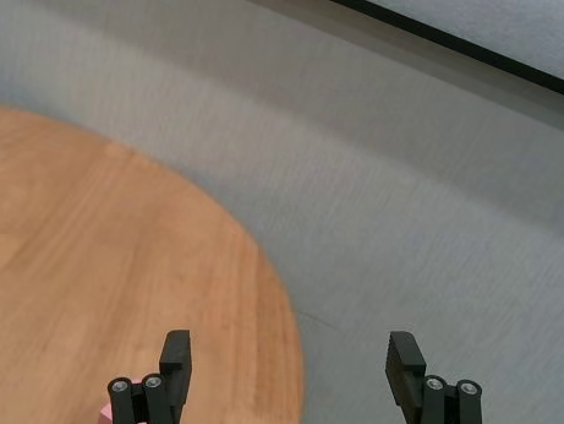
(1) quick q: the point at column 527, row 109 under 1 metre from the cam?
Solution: yes
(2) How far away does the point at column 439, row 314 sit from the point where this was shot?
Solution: 0.581 metres from the camera.
